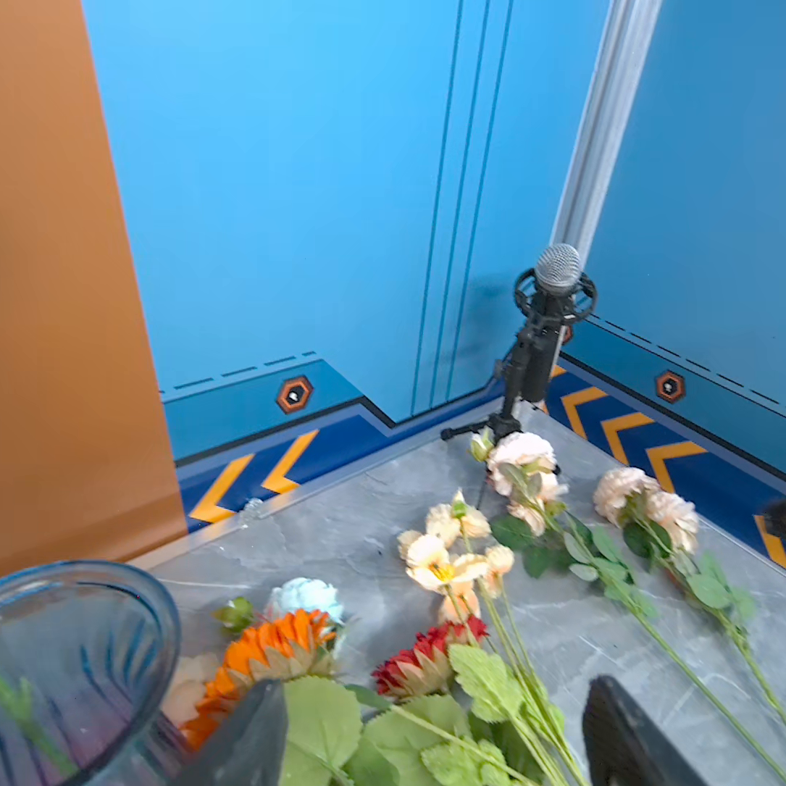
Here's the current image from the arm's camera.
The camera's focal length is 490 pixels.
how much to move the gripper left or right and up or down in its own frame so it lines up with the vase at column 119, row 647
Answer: Left: 14.4 cm; down: 9.4 cm
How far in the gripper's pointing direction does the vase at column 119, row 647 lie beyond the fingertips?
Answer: 9.1 cm
